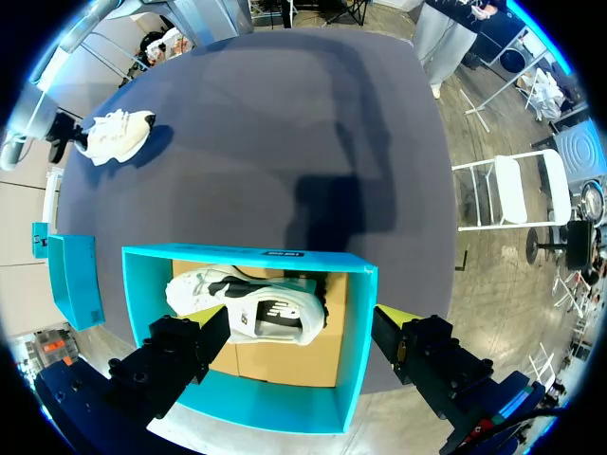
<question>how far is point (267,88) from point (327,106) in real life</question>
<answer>Somewhere around 14.3 cm.</answer>
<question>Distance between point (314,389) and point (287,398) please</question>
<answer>Best guess: 6.4 cm.</answer>
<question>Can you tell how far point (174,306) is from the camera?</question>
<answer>Close to 29.0 cm.</answer>
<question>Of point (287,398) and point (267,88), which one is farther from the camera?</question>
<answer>point (267,88)</answer>
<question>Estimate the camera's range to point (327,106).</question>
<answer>Close to 35.1 cm.</answer>
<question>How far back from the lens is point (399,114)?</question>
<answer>34.1 cm, roughly.</answer>
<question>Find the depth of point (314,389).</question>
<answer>It's roughly 32.6 cm from the lens.</answer>
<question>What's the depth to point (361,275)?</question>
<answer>Estimated at 24.7 cm.</answer>
